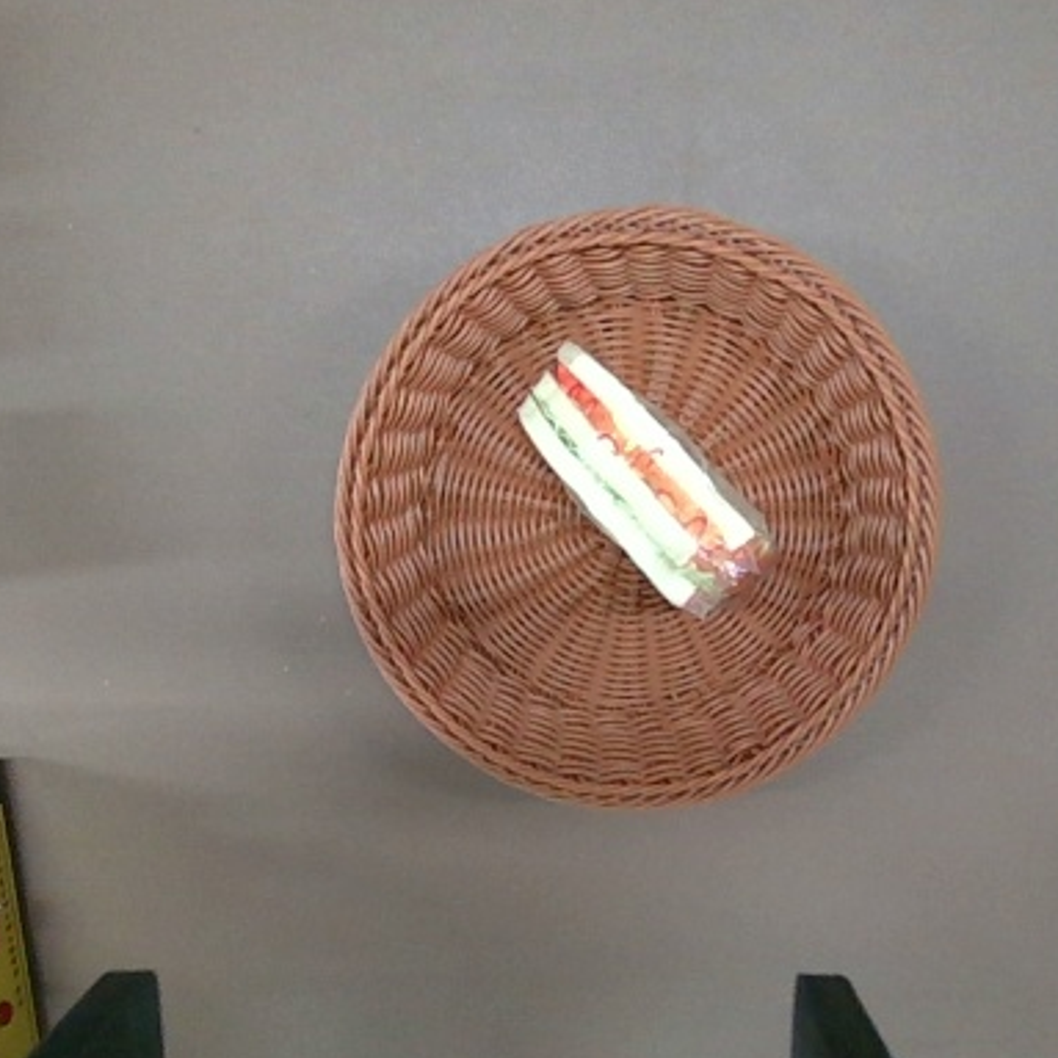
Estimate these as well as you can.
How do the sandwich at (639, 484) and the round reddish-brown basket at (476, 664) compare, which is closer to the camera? The sandwich
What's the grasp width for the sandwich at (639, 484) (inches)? 2.1 in
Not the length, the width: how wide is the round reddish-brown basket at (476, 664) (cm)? 29.2 cm
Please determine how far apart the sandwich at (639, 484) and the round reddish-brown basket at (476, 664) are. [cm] 15.7 cm
